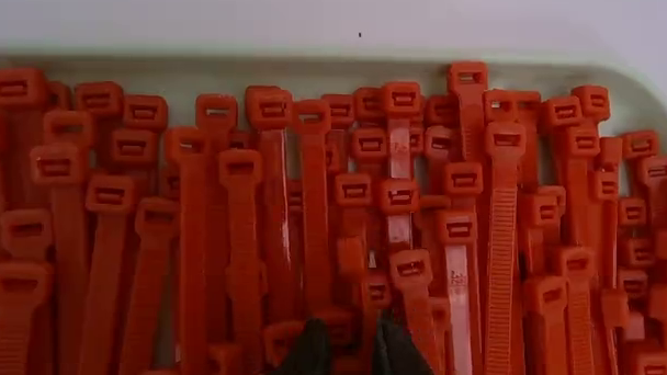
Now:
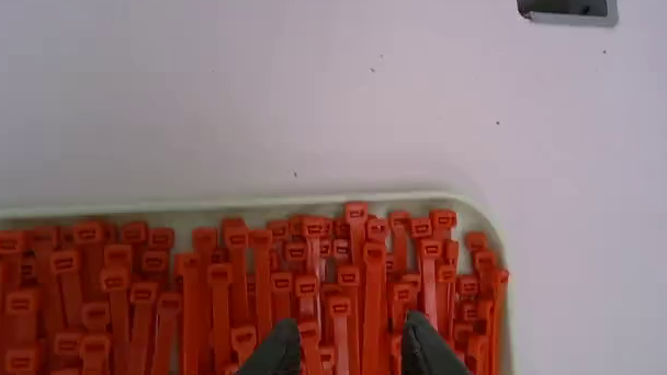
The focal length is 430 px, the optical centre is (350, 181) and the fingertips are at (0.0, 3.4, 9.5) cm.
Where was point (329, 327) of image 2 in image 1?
[439, 263]
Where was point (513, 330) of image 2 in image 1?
out of view
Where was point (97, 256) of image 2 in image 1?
[31, 129]
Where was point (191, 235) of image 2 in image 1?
[194, 106]
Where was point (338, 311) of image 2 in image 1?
[455, 235]
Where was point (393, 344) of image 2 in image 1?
[539, 294]
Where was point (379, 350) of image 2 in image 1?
[512, 306]
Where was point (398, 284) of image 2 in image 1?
[539, 196]
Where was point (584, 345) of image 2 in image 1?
out of view
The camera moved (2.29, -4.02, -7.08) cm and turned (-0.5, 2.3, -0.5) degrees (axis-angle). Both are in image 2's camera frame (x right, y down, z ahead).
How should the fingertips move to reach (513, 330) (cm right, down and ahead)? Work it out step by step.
In image 1: out of view, so can't triangulate
Depth ≈ 19.5 cm
Right of the camera = (x − centre x) × depth ÷ focal length = (513 − 350) × 19.5 ÷ 430 = 7.4 cm
Down from the camera = (y − centre y) × depth ÷ focal length = (330 − 181) × 19.5 ÷ 430 = 6.8 cm
Offset = (right, down, depth) − fingertips = (7.4, 6.8, 19.5) − (0.0, 3.4, 9.5) = (7.4, 3.4, 10.0) cm
Is that point where the fingertips would close? no
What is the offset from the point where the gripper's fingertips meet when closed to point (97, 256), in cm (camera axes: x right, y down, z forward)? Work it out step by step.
In image 1: (31, 129)
Lens distortion: small
Corrected for the turn = (31, 129) rotated by (0.5, -2.3, 0.5) degrees = (4, 121)
Shift in y = 121 − 256 = -135 px
Pixels from centre = 121 − 181 = -60 px
Depth = (focal length × move down − pixels from centre × move ahead) ÷ shift = (430 × (-4.02) − (-60) × (-7.08)) ÷ (-135) = (-1728.6 − 424.8) ÷ (-135) = -2153.4 ÷ (-135) = 16.0 cm
Right of the camera = (x − centre x) × depth ÷ focal length = (97 − 350) × 16.0 ÷ 430 = -9.4 cm
Down from the camera = (y − centre y) × depth ÷ focal length = (256 − 181) × 16.0 ÷ 430 = 2.8 cm
Offset = (right, down, depth) − fingertips = (-9.4, 2.8, 16.0) − (0.0, 3.4, 9.5) = (-9.4, -0.6, 6.5) cm
Is that point where the fingertips would close? no
